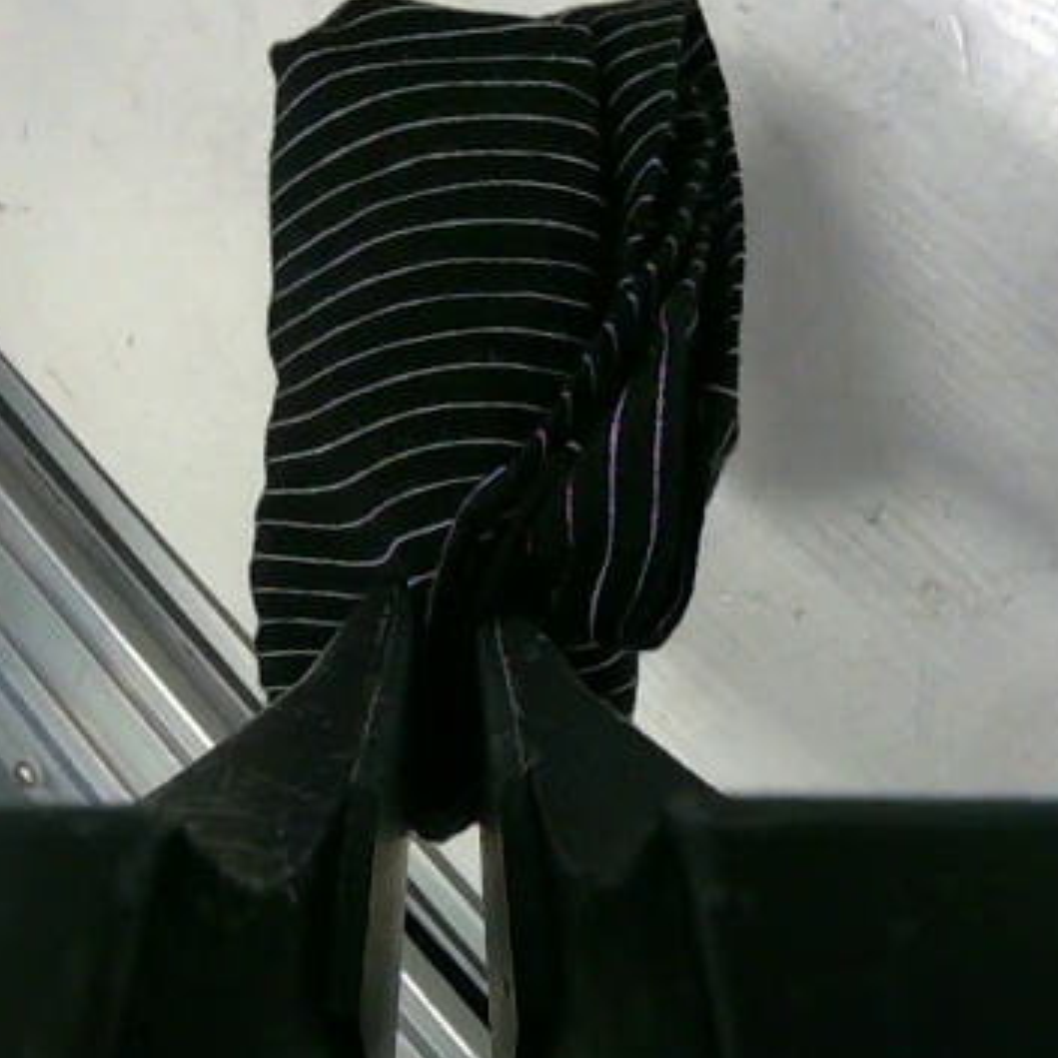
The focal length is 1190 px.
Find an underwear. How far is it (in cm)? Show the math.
Location: (490, 388)
Edge pixels: (268, 333), (738, 352)
Size in the image = √((738 - 268)² + (352 - 333)²) = 470 px
Real size ≈ 6.1 cm
Distance from the camera = focal length × real size / size in the image = 1190 × 6.1 / 470 = 15.4 cm
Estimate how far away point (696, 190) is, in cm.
15.2
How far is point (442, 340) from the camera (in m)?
0.144
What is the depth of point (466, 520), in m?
0.134
